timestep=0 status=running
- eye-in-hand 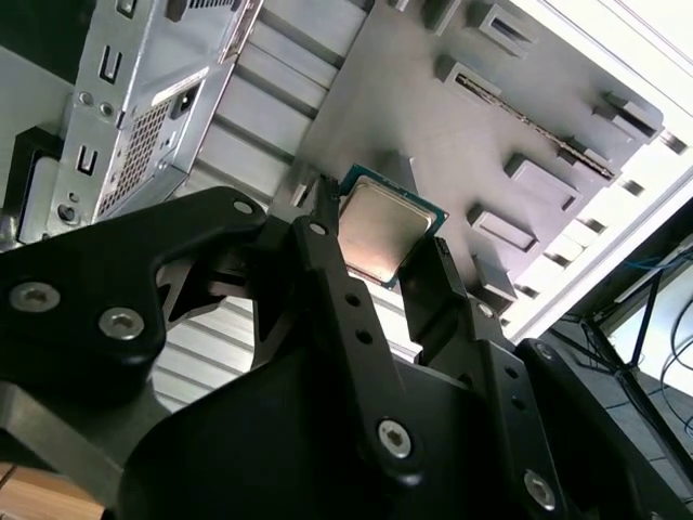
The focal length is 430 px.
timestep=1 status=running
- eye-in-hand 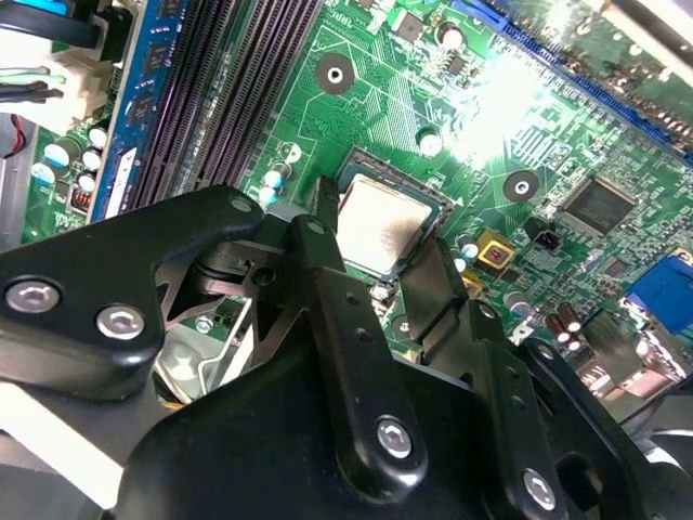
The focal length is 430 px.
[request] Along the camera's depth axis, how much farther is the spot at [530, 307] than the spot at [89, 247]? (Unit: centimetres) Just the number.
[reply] 10.3
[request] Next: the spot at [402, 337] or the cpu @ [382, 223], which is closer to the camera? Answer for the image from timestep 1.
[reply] cpu @ [382, 223]
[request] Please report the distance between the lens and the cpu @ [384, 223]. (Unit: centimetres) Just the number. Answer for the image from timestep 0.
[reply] 15.2
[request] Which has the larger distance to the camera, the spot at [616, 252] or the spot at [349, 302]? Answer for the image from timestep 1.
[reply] spot at [616, 252]
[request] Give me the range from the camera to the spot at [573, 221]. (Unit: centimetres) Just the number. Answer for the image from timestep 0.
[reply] 35.2
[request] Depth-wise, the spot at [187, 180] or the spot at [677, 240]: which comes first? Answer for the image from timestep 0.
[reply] spot at [187, 180]
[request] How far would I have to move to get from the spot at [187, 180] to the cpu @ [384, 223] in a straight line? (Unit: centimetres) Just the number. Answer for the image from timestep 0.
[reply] 23.8
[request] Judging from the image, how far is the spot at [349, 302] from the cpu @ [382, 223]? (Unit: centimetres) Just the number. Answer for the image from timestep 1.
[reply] 7.2
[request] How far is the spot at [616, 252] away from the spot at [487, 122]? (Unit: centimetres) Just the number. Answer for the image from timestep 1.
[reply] 7.7
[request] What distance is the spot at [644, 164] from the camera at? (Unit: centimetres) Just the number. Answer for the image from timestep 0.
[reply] 32.5
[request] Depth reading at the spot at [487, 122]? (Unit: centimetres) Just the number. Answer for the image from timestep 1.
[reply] 14.1
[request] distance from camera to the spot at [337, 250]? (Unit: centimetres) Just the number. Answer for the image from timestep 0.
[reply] 10.7
